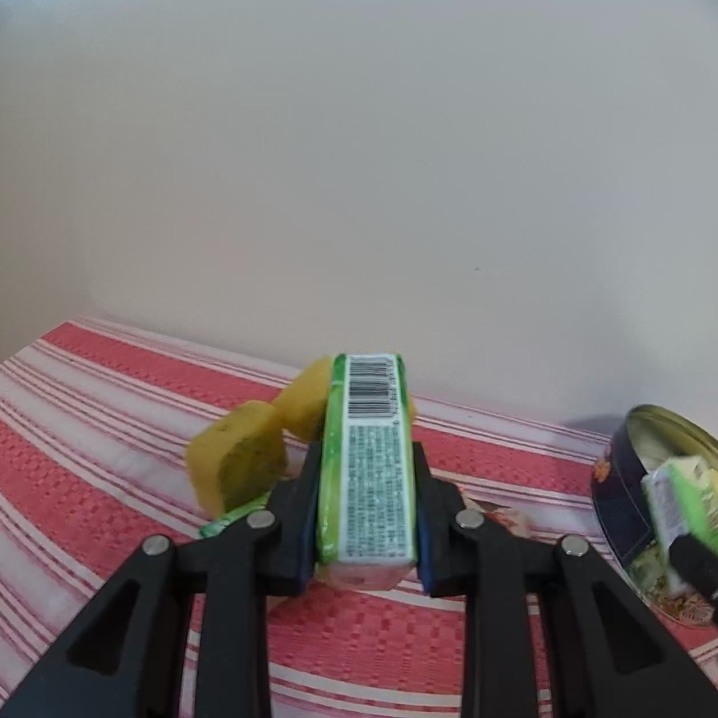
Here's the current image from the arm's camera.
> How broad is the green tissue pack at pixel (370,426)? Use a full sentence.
From the image, the width of the green tissue pack at pixel (370,426) is estimated at 2.7 cm.
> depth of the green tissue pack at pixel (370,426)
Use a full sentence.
The camera's distance to the green tissue pack at pixel (370,426) comes out to 11.0 cm.
